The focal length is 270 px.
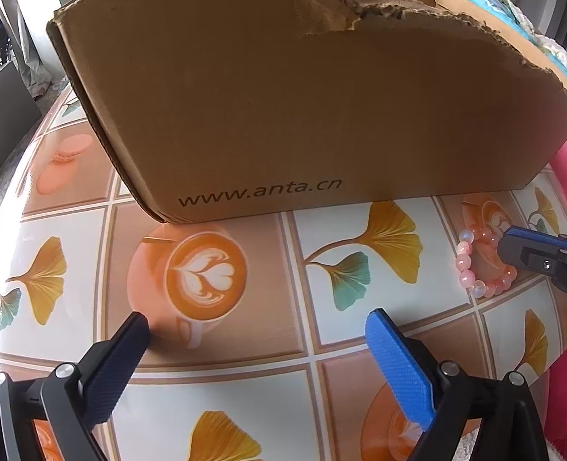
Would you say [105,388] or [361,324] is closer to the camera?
[105,388]

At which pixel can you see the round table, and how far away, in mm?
(211, 356), 105 mm

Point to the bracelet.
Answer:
[474,268]

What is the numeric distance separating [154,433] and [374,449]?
0.322 ft

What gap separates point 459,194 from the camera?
6.36 inches

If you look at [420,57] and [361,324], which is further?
[361,324]

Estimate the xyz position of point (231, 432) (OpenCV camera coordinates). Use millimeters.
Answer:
(-19, 84, 89)

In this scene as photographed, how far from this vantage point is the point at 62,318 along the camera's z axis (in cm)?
10.1

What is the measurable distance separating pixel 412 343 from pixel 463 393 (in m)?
0.03

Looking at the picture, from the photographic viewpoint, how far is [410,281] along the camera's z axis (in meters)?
0.13

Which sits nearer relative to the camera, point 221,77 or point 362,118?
point 221,77

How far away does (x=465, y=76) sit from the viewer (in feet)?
0.24

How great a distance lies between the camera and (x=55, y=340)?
9.5cm

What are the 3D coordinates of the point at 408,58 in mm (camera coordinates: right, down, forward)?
(41, -55, 68)

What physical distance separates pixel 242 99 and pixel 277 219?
74 mm

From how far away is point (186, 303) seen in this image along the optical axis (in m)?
0.12

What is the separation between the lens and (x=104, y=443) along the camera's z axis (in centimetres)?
7.5

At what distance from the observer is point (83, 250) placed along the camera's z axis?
12.1cm

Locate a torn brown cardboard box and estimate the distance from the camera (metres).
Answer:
(301,104), 0.082 metres

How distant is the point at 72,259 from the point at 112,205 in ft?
0.13
